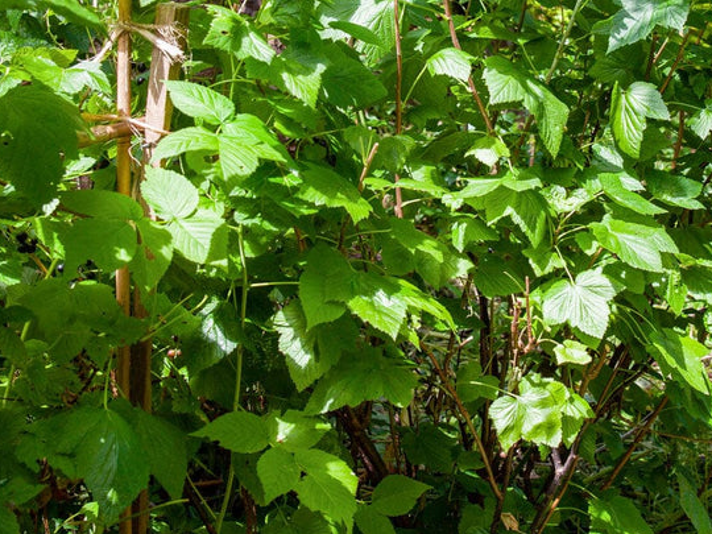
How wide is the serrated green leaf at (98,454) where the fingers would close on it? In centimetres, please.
About 9.0 centimetres
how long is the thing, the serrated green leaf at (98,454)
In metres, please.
About 0.137 metres
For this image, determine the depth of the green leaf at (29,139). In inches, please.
About 63.0 inches
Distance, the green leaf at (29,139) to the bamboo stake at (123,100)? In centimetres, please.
About 24.4 centimetres
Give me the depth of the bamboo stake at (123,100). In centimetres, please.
About 183.6 centimetres
